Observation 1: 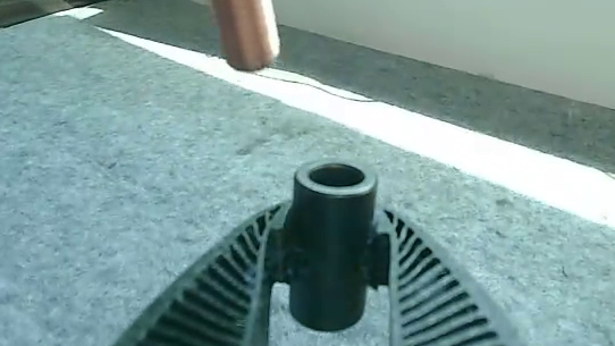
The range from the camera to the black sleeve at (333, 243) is 11.2 cm.
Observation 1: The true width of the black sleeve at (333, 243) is 2.0 cm.
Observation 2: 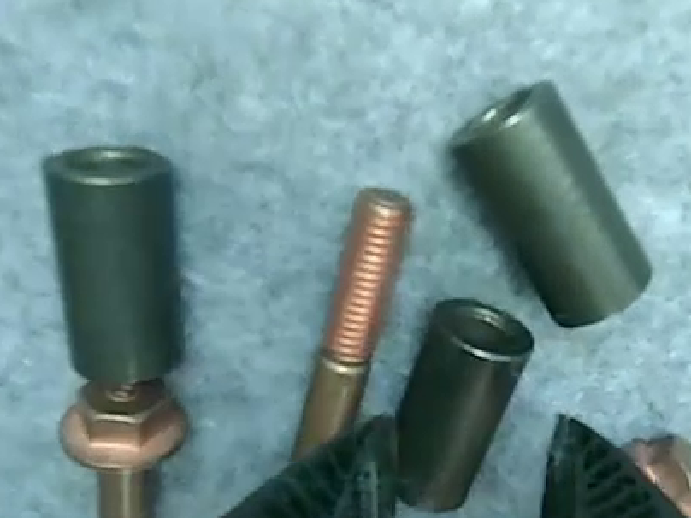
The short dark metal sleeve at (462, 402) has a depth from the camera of 12.5 cm.
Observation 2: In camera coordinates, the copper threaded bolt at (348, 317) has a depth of 12.7 cm.
